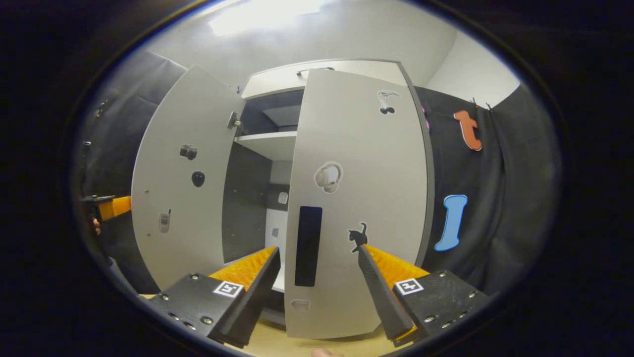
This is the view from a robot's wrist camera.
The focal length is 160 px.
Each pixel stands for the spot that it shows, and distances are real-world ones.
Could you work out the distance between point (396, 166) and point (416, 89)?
78.6 cm.
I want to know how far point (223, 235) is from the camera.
40.4 cm.
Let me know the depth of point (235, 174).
46.3 cm.
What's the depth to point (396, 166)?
25.9 cm.
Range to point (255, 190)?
57.0 cm.
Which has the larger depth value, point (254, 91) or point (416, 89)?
Point (416, 89).
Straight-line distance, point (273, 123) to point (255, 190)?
32.8 cm.
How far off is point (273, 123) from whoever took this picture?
62.2 cm.
